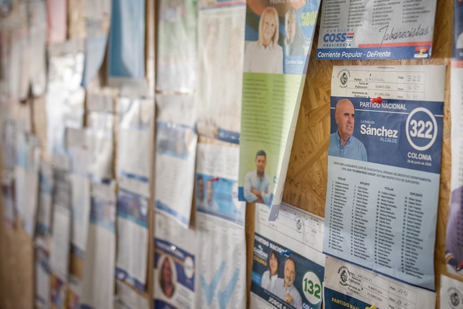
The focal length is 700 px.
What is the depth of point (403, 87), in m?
0.848
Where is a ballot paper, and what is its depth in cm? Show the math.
Pixel: (385, 169)
Edge pixels: (385, 274), (387, 67)
Apparent size = √((387 - 385)² + (274 - 67)²) = 207 px
Real size ≈ 25.5 cm
Depth = focal length × real size / apparent size = 700 × 25.5 / 207 = 86.2 cm
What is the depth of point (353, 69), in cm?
90.2
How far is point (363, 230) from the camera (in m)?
0.903
